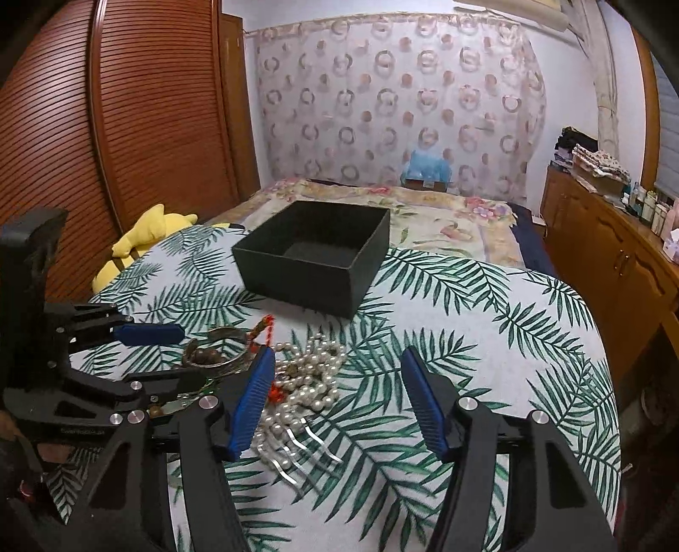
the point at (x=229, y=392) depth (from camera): 8.2 centimeters
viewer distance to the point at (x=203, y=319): 24.7 centimeters
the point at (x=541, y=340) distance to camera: 18.8 centimeters
